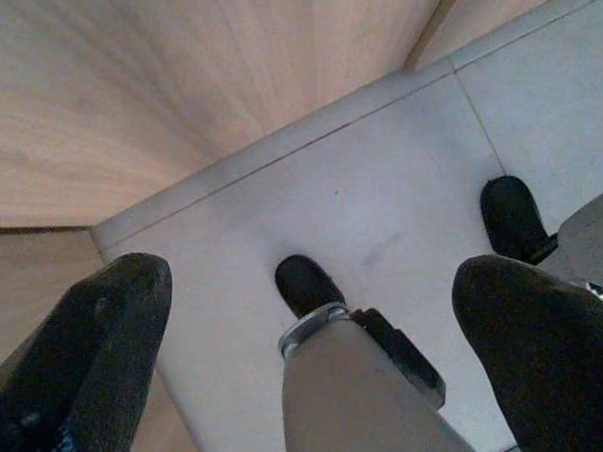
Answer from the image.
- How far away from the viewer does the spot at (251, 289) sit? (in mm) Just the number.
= 648
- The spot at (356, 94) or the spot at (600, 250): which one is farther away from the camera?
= spot at (356, 94)
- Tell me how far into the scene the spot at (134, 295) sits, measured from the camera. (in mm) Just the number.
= 77
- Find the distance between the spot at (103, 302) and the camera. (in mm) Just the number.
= 70
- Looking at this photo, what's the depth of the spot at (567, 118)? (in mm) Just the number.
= 642
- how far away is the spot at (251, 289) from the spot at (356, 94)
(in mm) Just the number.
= 309
